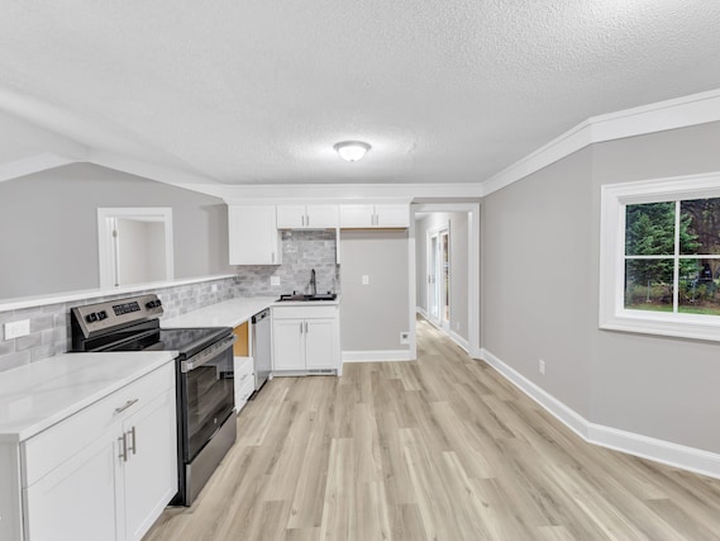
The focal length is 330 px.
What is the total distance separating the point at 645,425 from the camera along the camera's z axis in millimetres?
2279

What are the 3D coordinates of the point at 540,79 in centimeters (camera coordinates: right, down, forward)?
(102, -108, 187)

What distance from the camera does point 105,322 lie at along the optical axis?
79.5 inches

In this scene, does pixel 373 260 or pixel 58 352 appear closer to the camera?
pixel 58 352

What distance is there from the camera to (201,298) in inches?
140

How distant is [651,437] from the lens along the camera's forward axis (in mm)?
2261

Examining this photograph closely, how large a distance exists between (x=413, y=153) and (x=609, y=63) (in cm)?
163

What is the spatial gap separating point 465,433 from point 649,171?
2.29 meters

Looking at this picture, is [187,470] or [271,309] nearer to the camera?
[187,470]

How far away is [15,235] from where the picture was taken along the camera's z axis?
155 inches

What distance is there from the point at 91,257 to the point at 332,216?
297 cm

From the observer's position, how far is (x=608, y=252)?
2.39m

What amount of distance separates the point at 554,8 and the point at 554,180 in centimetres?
182

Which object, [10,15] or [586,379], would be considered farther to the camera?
[586,379]

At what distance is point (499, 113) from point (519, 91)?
30 centimetres

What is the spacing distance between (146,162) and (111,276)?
1.46m

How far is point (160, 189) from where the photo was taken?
13.8 ft

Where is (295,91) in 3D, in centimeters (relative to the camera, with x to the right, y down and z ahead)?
(-39, -107, 201)

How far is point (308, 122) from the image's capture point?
2.44m

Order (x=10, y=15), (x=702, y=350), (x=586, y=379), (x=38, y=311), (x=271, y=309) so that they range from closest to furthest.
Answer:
(x=10, y=15), (x=38, y=311), (x=702, y=350), (x=586, y=379), (x=271, y=309)

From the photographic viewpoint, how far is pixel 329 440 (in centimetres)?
257

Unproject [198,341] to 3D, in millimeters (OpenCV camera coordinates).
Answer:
(-994, 436, 2063)

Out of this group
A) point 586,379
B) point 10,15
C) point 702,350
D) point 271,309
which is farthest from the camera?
point 271,309
